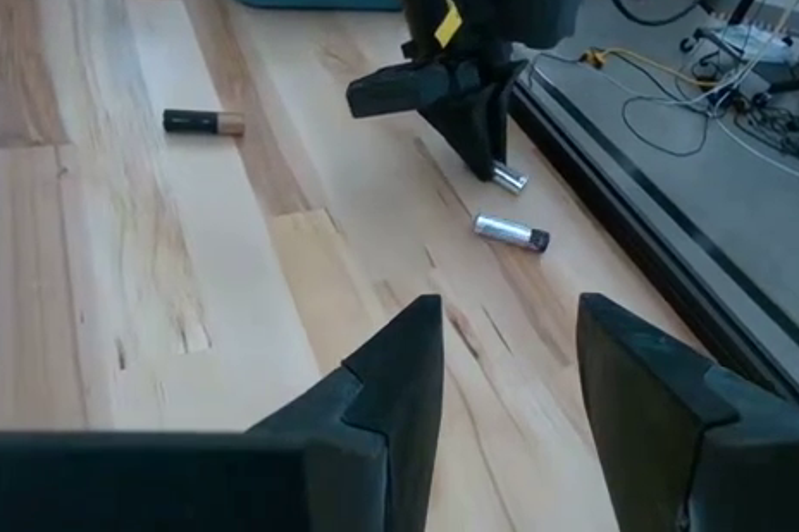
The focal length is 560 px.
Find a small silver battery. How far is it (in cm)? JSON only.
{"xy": [500, 229], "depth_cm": 36.0}
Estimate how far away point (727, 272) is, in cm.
177.2
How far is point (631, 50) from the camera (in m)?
2.852
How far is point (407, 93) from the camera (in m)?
0.306
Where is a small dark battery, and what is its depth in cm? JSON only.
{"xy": [181, 121], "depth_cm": 35.4}
